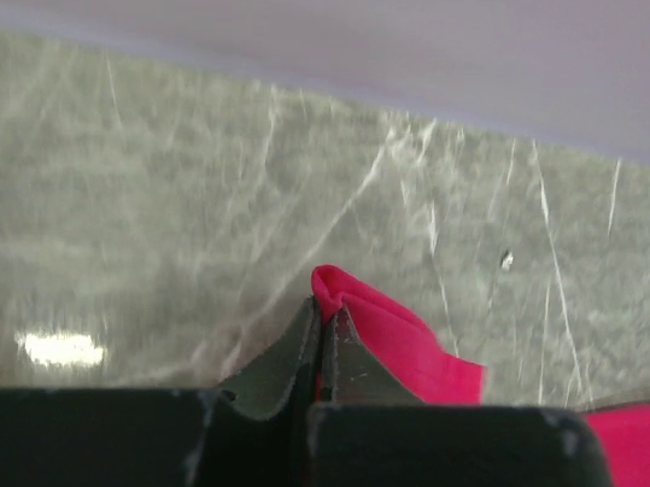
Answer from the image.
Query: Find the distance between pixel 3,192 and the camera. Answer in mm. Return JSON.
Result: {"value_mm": 212}
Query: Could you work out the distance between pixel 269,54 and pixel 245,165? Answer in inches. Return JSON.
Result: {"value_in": 2.4}
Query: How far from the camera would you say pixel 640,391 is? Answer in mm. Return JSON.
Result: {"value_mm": 334}
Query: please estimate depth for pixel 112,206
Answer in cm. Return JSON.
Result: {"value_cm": 22.7}
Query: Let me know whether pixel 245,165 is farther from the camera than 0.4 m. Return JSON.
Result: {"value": false}
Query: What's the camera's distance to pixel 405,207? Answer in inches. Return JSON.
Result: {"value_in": 11.3}
